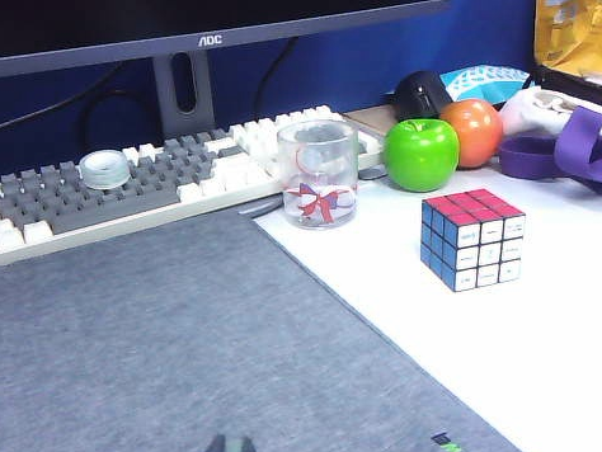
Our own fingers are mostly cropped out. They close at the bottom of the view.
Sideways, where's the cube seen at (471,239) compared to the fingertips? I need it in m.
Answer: Right 0.14 meters
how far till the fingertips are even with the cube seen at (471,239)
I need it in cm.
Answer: About 31 centimeters
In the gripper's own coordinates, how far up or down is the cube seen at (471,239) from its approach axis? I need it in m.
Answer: Down 0.15 meters
